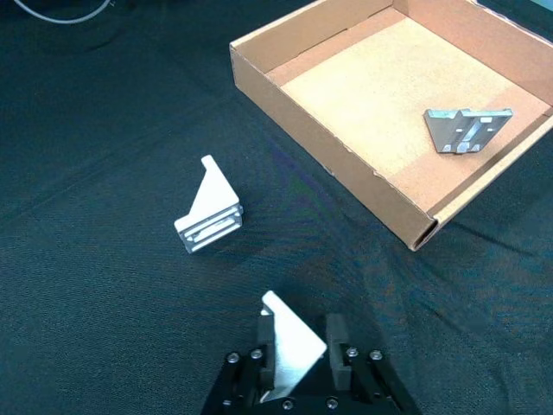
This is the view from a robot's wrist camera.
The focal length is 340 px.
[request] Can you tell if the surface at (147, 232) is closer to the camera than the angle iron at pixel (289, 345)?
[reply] Nope
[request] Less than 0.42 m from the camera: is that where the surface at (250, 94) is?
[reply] Yep
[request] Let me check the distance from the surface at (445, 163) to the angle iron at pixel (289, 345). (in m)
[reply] 0.185 m
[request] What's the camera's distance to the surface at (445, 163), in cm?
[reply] 25.4 cm
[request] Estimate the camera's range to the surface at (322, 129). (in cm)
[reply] 22.5 cm
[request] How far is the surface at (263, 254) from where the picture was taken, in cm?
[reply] 22.0 cm
